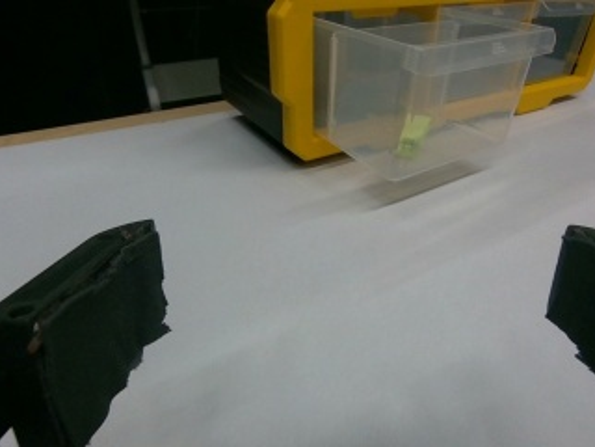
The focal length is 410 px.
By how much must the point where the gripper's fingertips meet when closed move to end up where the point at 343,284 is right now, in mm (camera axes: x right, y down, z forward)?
(8, 23, 93)

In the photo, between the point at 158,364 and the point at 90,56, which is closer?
the point at 158,364

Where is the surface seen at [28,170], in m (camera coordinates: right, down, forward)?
(-0.207, -0.041, 0.320)

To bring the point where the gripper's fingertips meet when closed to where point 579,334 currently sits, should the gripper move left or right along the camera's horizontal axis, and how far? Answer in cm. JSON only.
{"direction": "right", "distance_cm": 4.4}

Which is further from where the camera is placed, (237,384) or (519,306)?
(519,306)

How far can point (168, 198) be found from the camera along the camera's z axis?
281mm

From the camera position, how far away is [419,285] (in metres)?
0.203

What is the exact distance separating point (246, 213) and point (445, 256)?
125 millimetres

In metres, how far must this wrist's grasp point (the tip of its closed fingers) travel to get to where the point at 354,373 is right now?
0.073

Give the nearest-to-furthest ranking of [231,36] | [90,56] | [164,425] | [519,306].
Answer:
[164,425], [519,306], [231,36], [90,56]

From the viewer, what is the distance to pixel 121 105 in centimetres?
159.5

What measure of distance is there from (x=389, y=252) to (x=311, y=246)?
0.145 ft

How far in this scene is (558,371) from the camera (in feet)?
0.522

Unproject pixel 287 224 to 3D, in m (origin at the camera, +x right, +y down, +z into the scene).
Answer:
(-0.006, 0.001, 0.251)

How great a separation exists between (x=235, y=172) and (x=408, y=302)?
17.3 centimetres

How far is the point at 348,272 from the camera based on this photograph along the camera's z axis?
0.698 ft

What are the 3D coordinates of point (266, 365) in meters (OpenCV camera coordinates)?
(-0.012, 0.058, 0.167)

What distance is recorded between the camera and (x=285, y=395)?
0.155 metres

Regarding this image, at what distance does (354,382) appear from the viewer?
159mm

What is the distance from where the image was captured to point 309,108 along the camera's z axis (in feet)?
0.938

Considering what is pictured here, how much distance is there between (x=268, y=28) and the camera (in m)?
0.260

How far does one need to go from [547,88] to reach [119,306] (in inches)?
18.82

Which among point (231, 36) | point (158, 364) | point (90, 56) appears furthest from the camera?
point (90, 56)

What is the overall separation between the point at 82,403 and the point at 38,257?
0.645 ft

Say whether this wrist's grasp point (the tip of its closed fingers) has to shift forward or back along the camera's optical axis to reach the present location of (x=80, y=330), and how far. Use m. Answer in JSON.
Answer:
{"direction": "back", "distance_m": 0.048}

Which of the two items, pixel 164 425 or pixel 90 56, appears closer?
pixel 164 425

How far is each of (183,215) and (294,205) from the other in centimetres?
7.2
